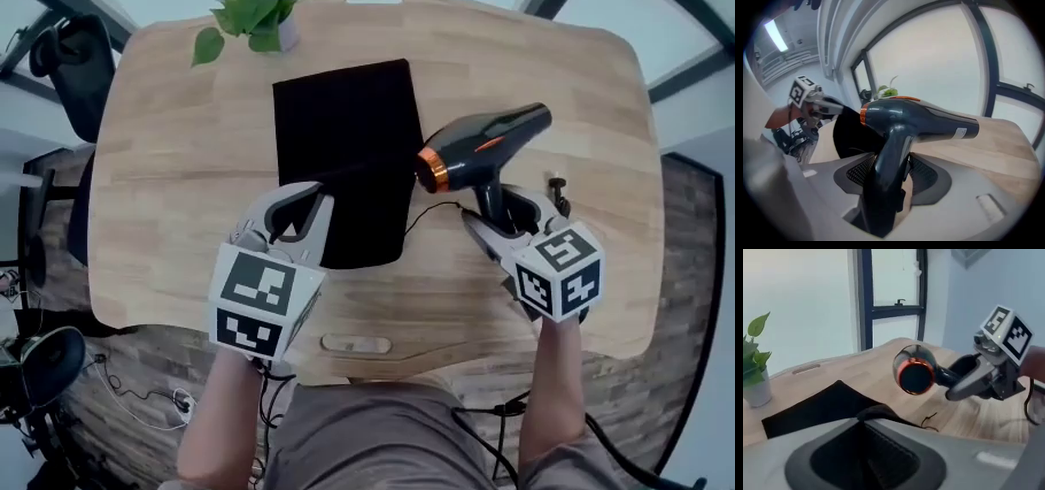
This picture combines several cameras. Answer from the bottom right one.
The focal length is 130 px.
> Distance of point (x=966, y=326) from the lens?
about 206.9 cm
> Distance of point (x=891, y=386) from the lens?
about 40.4 cm
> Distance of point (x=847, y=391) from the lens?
about 35.3 cm
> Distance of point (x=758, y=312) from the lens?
about 39.7 cm
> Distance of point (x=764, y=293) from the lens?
about 38.7 cm
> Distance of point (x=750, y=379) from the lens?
about 16.9 cm
